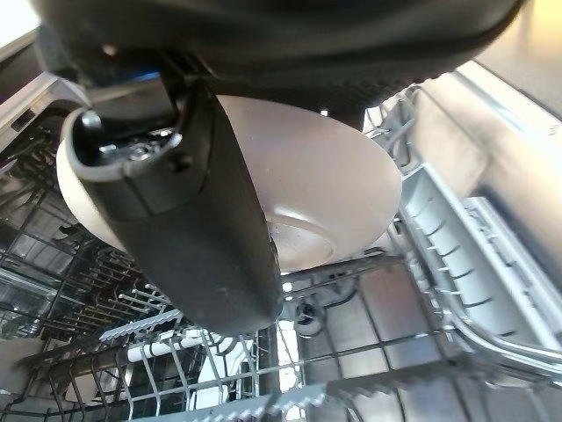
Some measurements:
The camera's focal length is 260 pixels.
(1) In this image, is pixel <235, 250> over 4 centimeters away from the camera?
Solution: yes
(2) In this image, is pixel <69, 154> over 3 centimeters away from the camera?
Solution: yes
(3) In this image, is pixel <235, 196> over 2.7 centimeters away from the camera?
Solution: yes
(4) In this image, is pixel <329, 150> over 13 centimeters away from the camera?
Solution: no
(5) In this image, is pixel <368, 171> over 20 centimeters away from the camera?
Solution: no
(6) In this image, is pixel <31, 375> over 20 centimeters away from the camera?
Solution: yes
